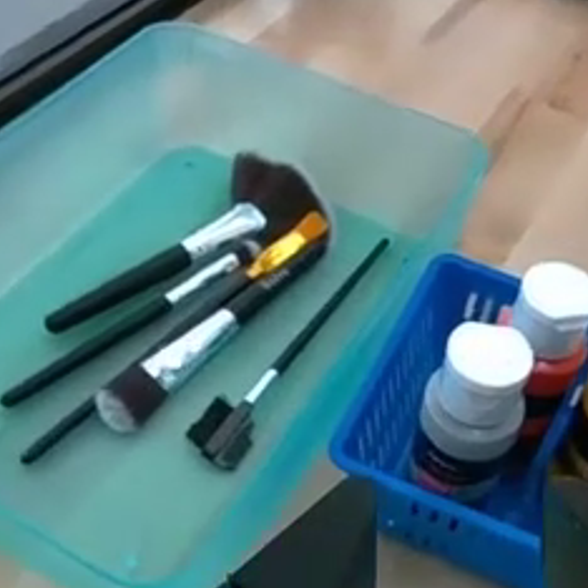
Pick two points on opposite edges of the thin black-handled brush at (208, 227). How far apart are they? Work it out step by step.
Physical size ~ 14.6 cm
Edges: (49, 331), (296, 171)
Size in the image = sqrt((296 - 49)**2 + (331 - 171)**2) = 294 px
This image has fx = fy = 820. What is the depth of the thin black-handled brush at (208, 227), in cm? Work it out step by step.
Depth = focal length * physical size / size in the image = 820 * 14.6 / 294 = 40.7 cm
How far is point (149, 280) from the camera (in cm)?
37.7
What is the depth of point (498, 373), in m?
0.246
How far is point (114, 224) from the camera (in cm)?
40.9
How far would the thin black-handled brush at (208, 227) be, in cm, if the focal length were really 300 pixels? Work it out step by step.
Depth = focal length * physical size / size in the image = 300 * 14.6 / 294 = 14.9 cm
